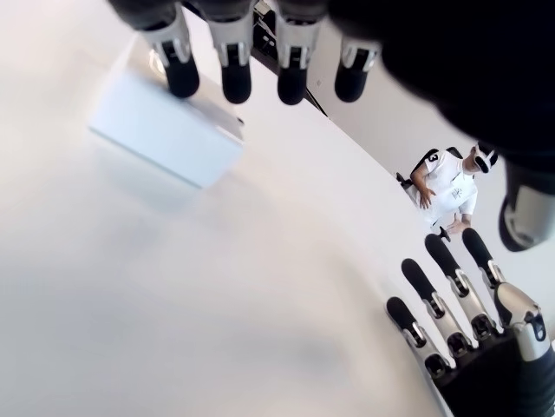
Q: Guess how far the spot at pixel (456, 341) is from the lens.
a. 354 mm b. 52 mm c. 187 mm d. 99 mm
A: c
